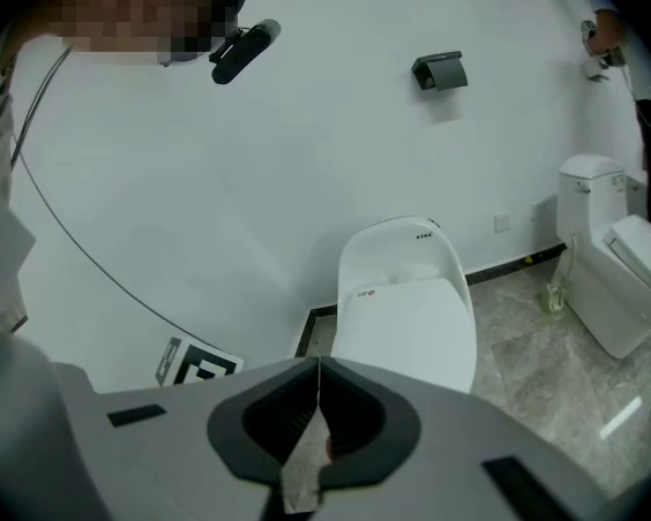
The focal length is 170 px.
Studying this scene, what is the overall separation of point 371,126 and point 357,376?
0.799 m

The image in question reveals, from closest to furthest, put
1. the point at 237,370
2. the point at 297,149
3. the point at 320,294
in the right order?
the point at 237,370, the point at 297,149, the point at 320,294

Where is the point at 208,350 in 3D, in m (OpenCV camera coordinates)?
(-0.112, 0.085, 0.134)

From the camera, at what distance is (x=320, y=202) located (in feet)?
2.623

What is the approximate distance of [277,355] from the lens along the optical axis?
0.810m

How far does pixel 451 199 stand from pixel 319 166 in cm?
60.0

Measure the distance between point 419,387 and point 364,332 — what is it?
0.425m

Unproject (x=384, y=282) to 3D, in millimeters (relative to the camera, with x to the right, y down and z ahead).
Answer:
(208, 77, 590)

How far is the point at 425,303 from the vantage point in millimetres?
431

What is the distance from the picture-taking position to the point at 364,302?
1.769ft

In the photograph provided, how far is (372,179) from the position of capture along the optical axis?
0.701 m

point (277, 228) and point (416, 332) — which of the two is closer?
point (416, 332)

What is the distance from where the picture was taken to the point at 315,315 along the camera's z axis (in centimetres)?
122.5

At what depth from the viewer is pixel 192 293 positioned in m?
0.541

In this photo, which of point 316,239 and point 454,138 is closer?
point 454,138

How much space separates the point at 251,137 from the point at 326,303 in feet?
3.427

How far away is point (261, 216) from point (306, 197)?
277mm

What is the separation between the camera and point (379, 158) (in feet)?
2.135

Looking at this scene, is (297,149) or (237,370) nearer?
(237,370)

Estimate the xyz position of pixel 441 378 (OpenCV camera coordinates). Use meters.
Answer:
(0.242, 0.238, 0.276)

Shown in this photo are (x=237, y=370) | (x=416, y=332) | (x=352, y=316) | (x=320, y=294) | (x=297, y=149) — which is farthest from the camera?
(x=320, y=294)

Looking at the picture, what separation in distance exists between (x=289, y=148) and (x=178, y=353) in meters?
0.817

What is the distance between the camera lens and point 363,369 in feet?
0.270
